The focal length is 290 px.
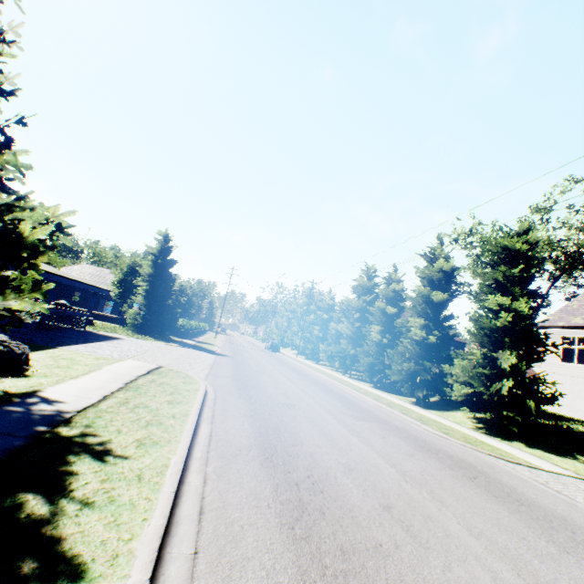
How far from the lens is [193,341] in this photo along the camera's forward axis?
29.3m

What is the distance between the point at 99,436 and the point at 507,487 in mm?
8747

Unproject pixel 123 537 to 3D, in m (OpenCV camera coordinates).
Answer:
(-1.61, 2.34, 2.79)

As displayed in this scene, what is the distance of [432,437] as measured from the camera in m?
10.5

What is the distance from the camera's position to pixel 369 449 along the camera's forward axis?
24.5 ft

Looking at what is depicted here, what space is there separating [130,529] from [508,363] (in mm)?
15035

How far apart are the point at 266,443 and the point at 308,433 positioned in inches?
68.1

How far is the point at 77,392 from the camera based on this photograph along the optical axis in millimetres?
6559

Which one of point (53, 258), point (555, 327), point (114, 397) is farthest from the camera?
point (555, 327)

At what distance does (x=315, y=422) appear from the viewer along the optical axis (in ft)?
29.1

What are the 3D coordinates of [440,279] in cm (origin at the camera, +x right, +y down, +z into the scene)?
(1023, -85, 2014)

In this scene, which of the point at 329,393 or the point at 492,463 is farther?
the point at 329,393

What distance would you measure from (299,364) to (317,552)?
28507mm

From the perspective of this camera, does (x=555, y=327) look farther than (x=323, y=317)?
No

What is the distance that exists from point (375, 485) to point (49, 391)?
274 inches

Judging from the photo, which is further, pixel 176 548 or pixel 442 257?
pixel 442 257

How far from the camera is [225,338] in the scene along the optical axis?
59688mm

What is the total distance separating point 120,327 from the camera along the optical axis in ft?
88.4

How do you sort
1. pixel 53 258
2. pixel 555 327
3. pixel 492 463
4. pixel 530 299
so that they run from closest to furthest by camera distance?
1. pixel 53 258
2. pixel 492 463
3. pixel 530 299
4. pixel 555 327

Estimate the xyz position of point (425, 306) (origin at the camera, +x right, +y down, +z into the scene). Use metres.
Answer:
(9.00, 0.95, 19.66)

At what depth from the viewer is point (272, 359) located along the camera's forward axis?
30797 millimetres

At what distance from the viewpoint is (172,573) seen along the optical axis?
2.65 meters

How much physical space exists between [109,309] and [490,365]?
63176 mm
